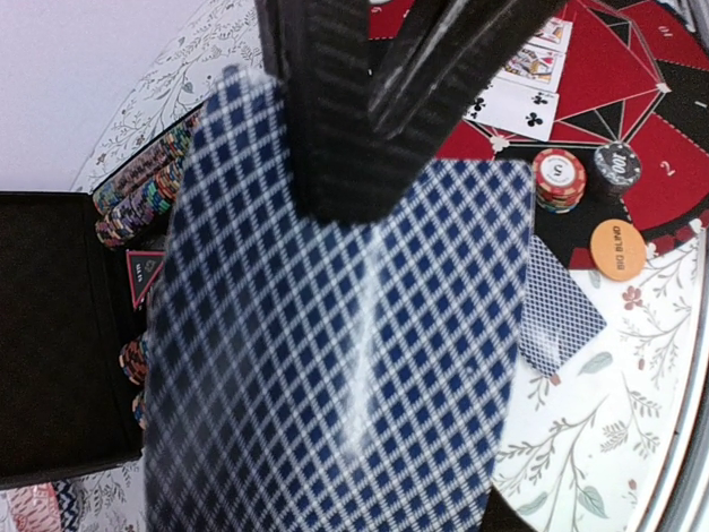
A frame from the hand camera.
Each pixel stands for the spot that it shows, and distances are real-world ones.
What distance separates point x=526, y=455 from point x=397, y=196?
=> 0.238 m.
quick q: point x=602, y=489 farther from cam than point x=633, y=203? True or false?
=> False.
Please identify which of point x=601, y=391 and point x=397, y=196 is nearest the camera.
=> Point x=397, y=196.
